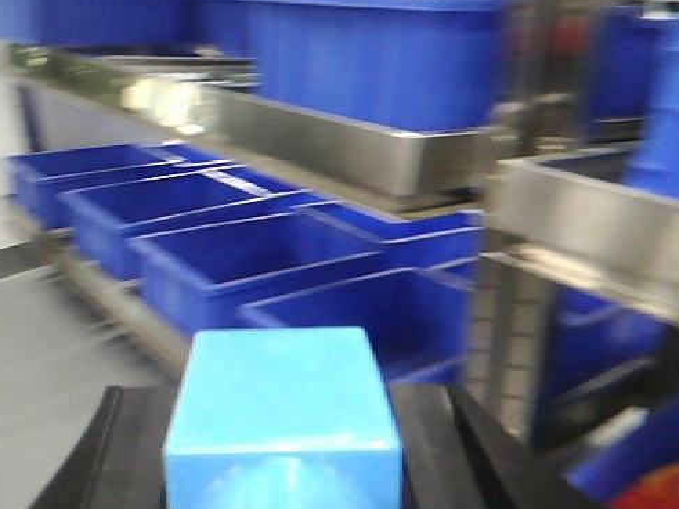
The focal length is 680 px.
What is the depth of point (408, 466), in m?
0.096
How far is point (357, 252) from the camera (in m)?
1.616
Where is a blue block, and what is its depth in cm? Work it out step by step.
Location: (284, 450)
Endpoints: (166, 465), (401, 465)
Size in the image = 401 - 166 = 235 px
Actual size ≈ 3.1 cm
Distance from the camera = focal length · actual size / size in the image = 680 · 3.1 / 235 = 9.0 cm
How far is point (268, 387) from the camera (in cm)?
10.3
